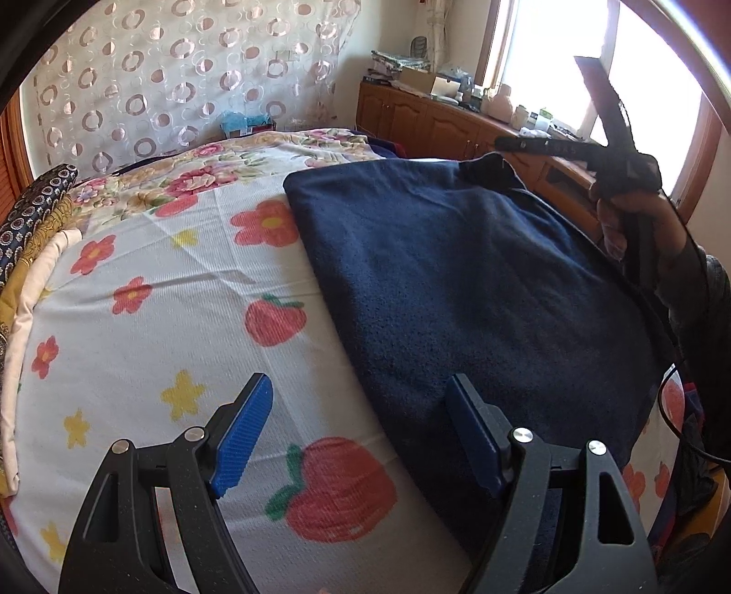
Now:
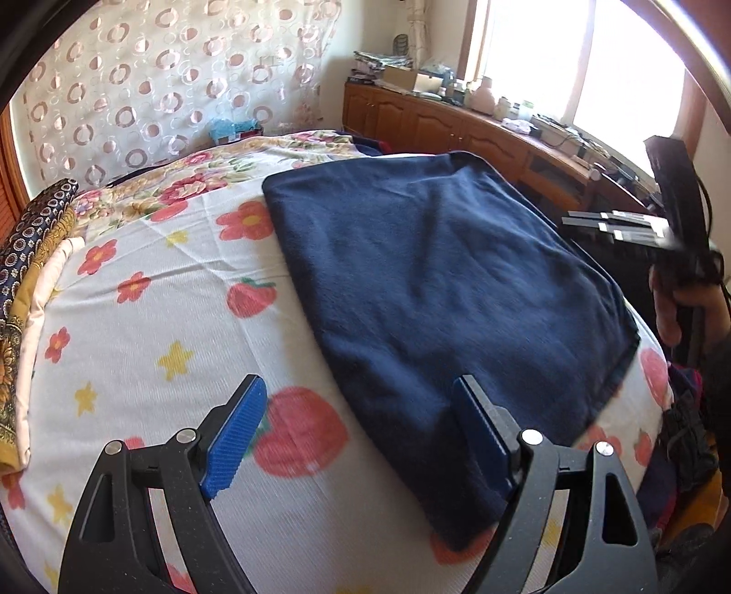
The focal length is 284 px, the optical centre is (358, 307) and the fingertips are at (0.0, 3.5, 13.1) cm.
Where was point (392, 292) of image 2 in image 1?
[441, 321]
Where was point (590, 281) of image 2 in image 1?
[628, 313]
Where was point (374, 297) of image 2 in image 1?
[423, 327]
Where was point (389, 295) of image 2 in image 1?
[439, 325]
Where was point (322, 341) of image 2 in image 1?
[366, 383]
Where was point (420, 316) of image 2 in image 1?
[474, 352]
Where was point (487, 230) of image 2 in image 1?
[534, 253]
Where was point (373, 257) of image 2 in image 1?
[418, 277]
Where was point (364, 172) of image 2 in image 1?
[399, 176]
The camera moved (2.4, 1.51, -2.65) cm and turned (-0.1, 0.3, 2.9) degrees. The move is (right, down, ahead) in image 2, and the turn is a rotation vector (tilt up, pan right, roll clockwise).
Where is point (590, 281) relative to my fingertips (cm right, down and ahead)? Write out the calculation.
In image 1: (628, 313)
Lens distortion: too large to triangulate
Depth ≈ 17.9 cm
Right of the camera ≈ 19.7 cm
Down from the camera ≈ -2.3 cm
Offset = (right, down, depth) - fingertips = (19.7, -2.3, 17.9) - (0.0, 3.5, 13.1) = (19.7, -5.8, 4.8) cm
Would the fingertips close on that exact spot? no
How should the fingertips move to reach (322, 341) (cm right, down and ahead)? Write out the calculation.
In image 1: (366, 383)
Lens distortion: small
Corrected for the turn = (366, 383) rotated by (0.1, -0.3, -2.9) degrees = (368, 382)
Parallax in x = 368 - 322 = 46 px
Pixels from centre = 368 - 358 = 10 px
Depth = (focal length * move right - pixels from centre * move ahead) / parallax = (284 * 2.4 - 10 * (-2.65)) / 46 = (681.6 - (-26.5)) / 46 = 708.1 / 46 = 15.4 cm
Right of the camera = (x - centre x) * depth / focal length = (322 - 358) * 15.4 / 284 = -2.0 cm
Down from the camera = (y - centre y) * depth / focal length = (341 - 307) * 15.4 / 284 = 1.8 cm
Offset = (right, down, depth) - fingertips = (-2.0, 1.8, 15.4) - (0.0, 3.5, 13.1) = (-2.0, -1.7, 2.3) cm
Would the fingertips close on that exact spot? no
